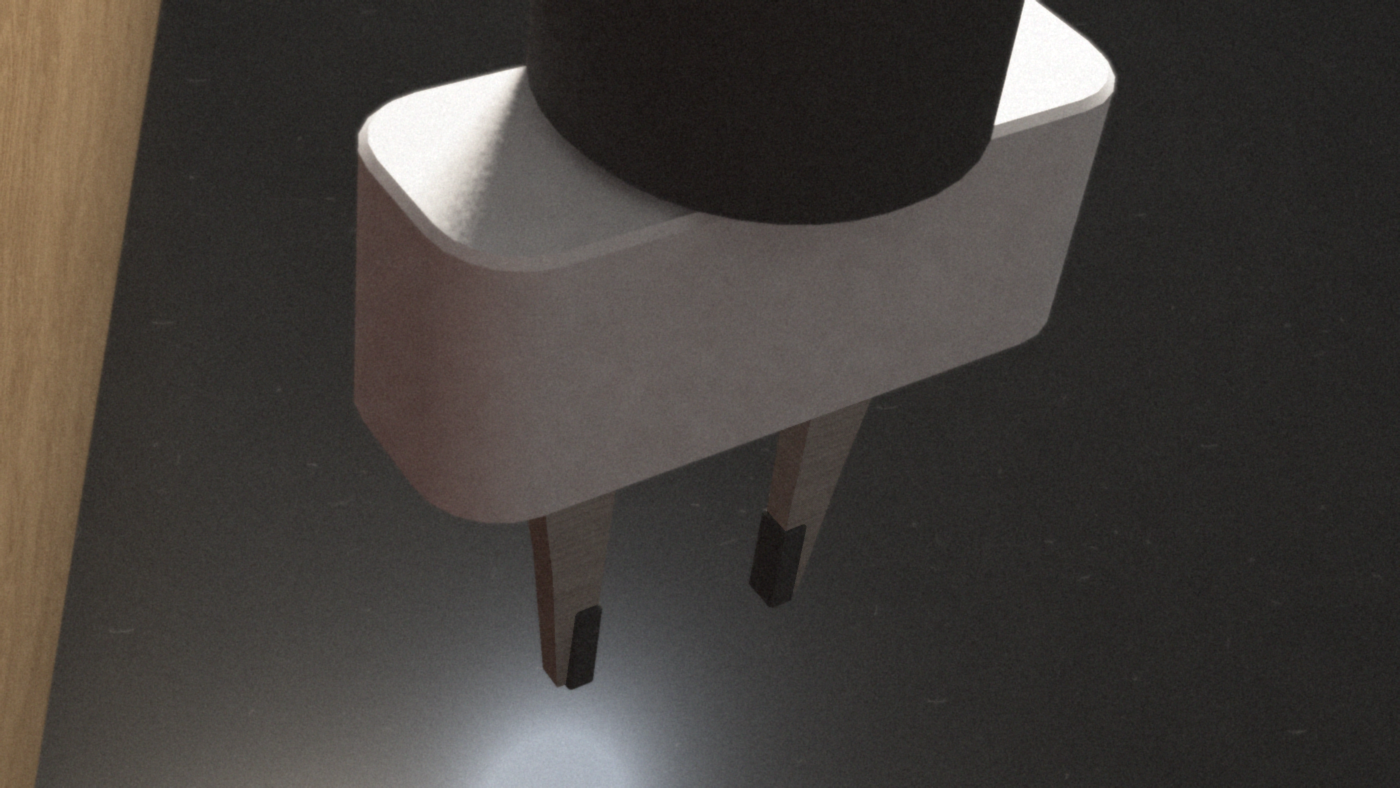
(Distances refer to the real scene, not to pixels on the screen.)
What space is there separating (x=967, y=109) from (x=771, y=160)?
0.03 metres

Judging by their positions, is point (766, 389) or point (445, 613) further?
point (445, 613)

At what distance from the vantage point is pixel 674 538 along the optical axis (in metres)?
1.51

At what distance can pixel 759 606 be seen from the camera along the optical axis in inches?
58.40

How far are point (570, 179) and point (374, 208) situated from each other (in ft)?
0.10

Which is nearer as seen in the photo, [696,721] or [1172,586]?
[696,721]

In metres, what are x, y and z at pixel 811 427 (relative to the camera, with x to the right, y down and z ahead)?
(0.021, 0.006, 0.396)

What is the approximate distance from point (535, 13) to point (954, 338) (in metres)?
0.10

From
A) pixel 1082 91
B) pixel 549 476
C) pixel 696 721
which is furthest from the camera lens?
pixel 696 721

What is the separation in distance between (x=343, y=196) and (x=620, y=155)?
1.38 meters

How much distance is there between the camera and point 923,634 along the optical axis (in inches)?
59.15

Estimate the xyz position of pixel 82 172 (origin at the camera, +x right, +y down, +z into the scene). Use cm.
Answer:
(-30.3, -10.9, 105.2)

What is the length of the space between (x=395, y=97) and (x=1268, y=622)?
0.80 m

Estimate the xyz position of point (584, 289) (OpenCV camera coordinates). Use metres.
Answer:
(-0.017, -0.015, 0.308)

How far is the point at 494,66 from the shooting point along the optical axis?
1.81 m

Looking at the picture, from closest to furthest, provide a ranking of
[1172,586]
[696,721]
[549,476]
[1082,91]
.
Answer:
[549,476], [1082,91], [696,721], [1172,586]

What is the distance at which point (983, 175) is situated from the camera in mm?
345

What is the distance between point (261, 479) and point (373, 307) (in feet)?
3.78

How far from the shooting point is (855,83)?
29.5cm

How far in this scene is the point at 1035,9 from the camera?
0.37 meters

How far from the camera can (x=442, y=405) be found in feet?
1.05

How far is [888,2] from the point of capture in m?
0.29

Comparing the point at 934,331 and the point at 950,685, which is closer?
the point at 934,331
